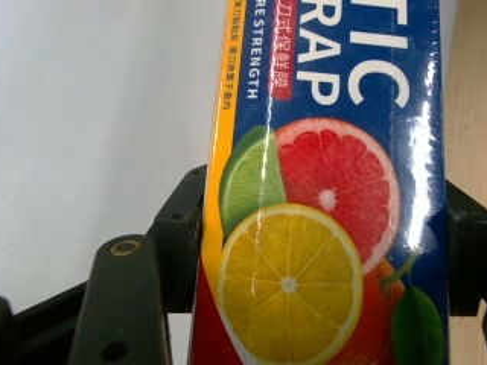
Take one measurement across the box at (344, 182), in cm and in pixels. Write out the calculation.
Physical size ≈ 5.3 cm
Endpoints: (207, 182), (443, 182)
Apparent size = 443 − 207 = 236 px
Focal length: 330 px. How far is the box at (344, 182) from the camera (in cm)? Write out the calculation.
Distance = focal length × physical size ÷ apparent size = 330 × 5.3 ÷ 236 = 7.4 cm
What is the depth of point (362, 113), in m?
0.076
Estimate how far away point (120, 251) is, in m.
0.070
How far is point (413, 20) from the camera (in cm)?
8.0
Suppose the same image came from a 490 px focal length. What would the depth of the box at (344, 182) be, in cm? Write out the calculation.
Distance = focal length × physical size ÷ apparent size = 490 × 5.3 ÷ 236 = 11.0 cm
